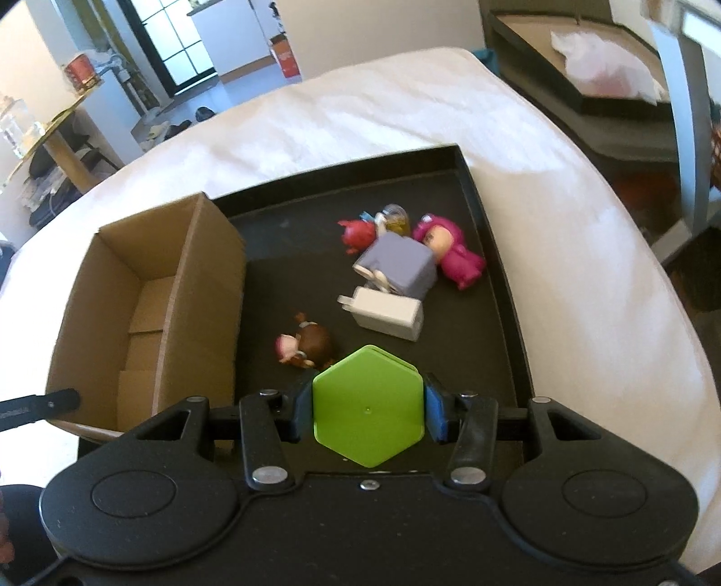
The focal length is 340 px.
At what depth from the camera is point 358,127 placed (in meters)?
0.449

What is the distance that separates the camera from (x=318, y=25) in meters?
1.177

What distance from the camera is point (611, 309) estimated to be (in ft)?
0.712

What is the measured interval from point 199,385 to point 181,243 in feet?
0.536

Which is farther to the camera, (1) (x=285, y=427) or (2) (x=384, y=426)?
(2) (x=384, y=426)

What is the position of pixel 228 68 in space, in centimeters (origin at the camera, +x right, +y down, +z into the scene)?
(-113.5, -191.0, 223.8)

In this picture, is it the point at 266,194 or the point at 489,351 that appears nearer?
the point at 489,351

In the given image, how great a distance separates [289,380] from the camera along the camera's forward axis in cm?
26.3

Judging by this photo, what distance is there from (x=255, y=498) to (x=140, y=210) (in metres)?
0.628

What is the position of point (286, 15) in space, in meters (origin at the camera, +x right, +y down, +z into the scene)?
(-0.346, -1.260, 1.107)

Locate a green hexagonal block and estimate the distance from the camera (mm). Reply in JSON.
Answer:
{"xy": [368, 405], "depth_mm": 118}

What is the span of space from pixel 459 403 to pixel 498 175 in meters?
0.307

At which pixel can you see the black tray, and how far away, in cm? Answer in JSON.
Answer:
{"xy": [492, 252], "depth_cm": 25.3}

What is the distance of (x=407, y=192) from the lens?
337 mm

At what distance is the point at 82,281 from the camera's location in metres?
0.254

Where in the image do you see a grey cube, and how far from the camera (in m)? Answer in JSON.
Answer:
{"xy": [399, 266], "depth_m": 0.246}

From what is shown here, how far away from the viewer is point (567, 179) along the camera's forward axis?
297 mm

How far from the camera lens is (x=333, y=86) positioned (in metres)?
0.556

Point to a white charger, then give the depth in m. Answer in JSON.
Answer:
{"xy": [387, 312], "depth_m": 0.237}

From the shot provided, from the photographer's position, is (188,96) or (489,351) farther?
(188,96)

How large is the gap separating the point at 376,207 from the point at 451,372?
0.604 ft

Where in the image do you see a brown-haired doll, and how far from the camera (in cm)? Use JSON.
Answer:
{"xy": [308, 347], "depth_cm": 24.7}
